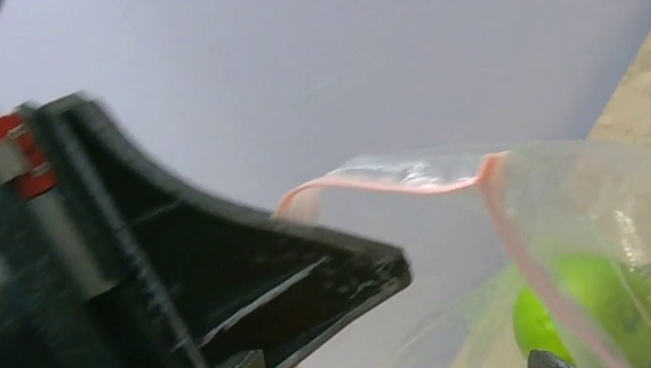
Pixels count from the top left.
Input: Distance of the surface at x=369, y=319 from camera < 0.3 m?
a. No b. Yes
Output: a.
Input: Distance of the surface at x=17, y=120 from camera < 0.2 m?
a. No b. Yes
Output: b.
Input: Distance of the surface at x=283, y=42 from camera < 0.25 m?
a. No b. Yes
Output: a.
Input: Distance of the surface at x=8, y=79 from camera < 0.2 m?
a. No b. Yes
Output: a.
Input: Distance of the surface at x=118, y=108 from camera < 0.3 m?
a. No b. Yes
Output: a.
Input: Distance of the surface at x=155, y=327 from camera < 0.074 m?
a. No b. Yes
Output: a.
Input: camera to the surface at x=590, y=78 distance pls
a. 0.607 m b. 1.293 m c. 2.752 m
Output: a.
